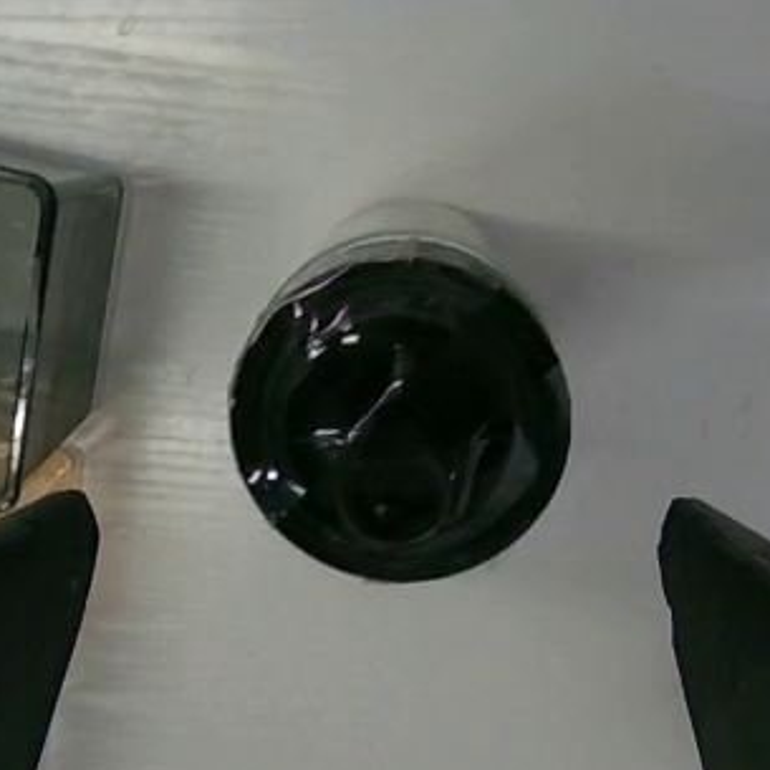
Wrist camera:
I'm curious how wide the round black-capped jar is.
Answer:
~2.4 inches
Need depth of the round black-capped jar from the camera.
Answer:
~6.6 inches
